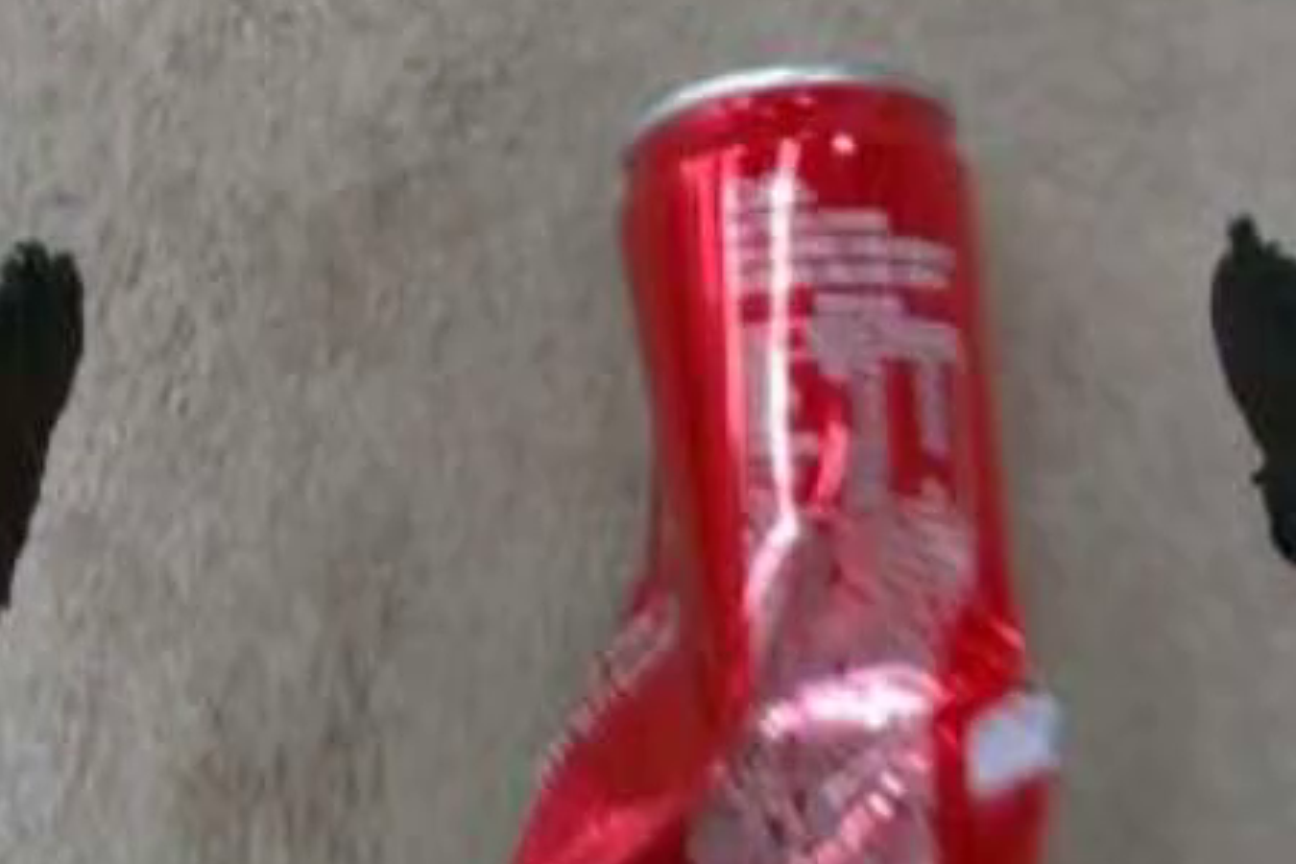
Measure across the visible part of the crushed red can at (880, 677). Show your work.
Real size ~ 6.3 cm
Opposite edges: (624, 634), (1055, 707)
Size in pixels = sqrt((1055 - 624)**2 + (707 - 634)**2) = 437 px
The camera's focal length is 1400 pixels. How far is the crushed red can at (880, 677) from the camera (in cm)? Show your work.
Distance = focal length * real size / size in pixels = 1400 * 6.3 / 437 = 20.2 cm
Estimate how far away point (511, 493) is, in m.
0.24
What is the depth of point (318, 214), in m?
0.26
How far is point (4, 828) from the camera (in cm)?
24.8
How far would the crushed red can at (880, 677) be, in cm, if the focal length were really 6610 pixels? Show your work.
Distance = focal length * real size / size in pixels = 6610 * 6.3 / 437 = 95.3 cm
